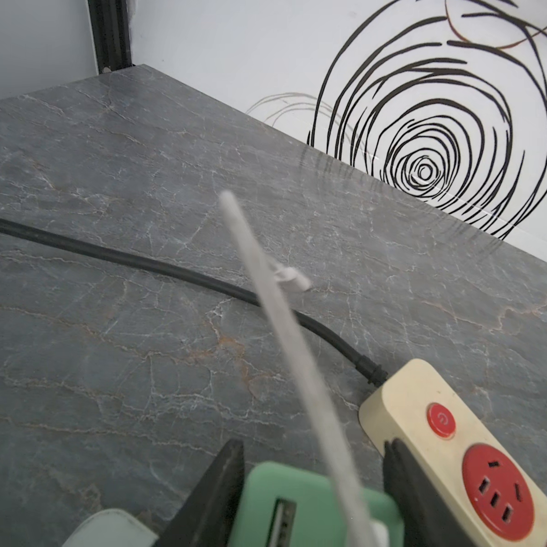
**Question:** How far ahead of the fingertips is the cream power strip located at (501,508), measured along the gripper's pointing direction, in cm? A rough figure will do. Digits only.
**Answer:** 2

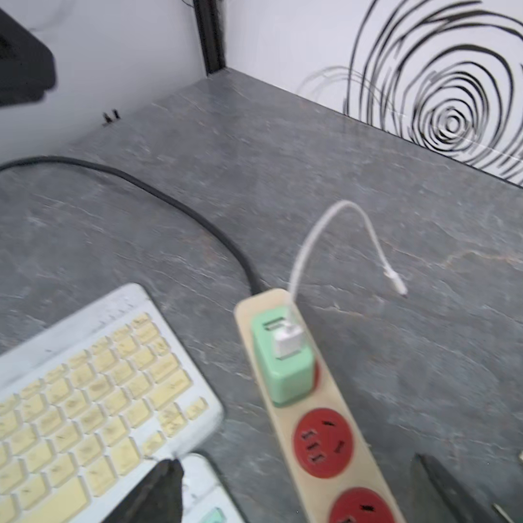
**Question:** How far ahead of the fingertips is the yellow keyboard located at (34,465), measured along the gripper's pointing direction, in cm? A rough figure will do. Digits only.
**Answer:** 8

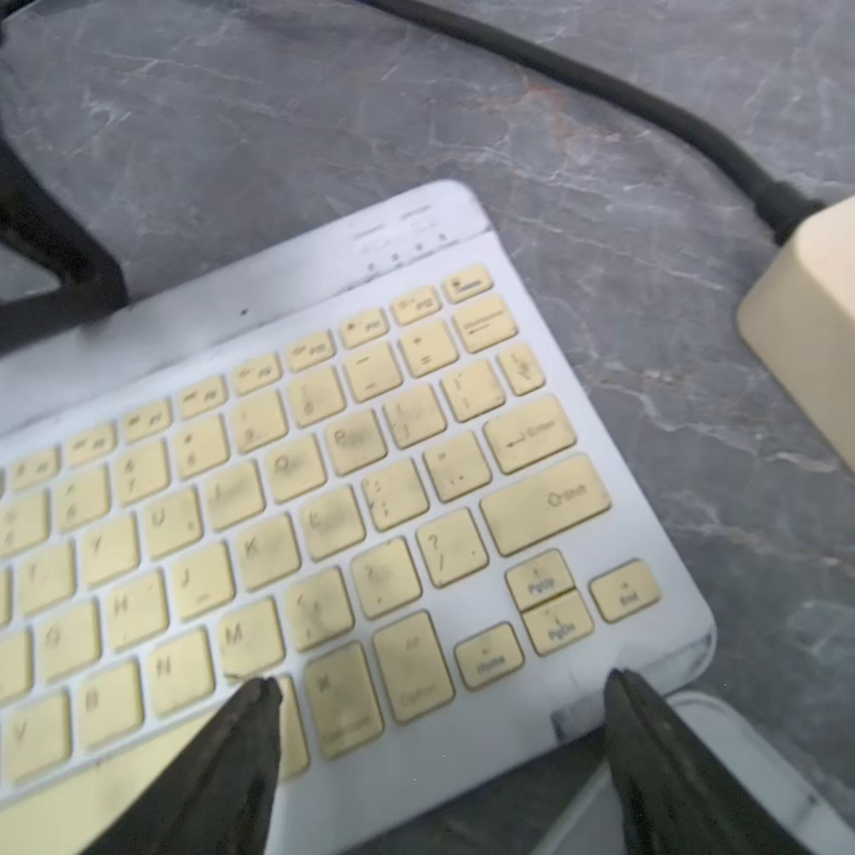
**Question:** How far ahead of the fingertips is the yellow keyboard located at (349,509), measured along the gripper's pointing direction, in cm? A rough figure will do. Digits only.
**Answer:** 4

